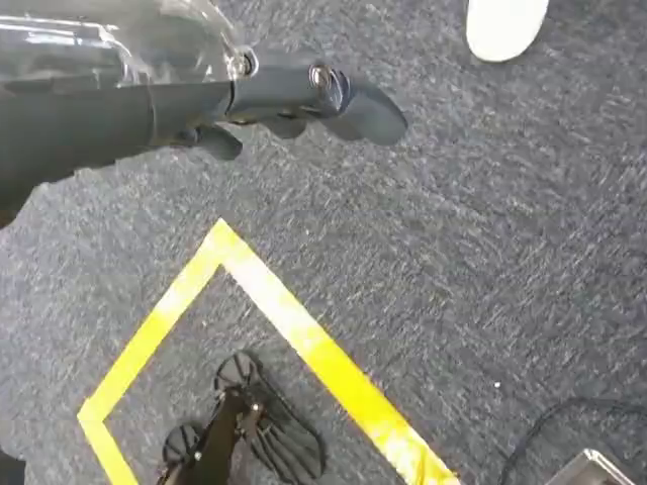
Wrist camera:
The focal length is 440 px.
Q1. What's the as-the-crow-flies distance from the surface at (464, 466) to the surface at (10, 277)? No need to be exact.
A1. Looks like 42 inches.

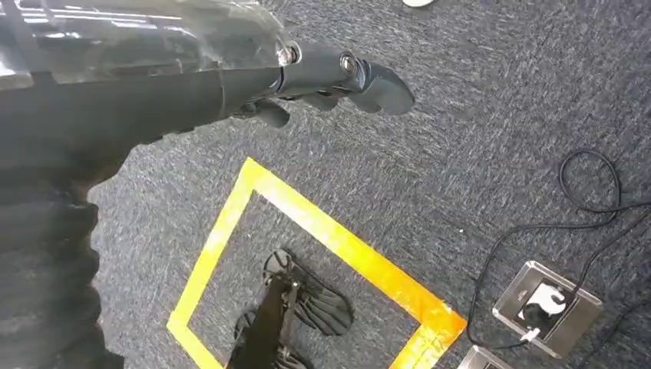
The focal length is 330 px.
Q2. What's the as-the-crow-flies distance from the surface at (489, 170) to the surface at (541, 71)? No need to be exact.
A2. Looks like 7 inches.

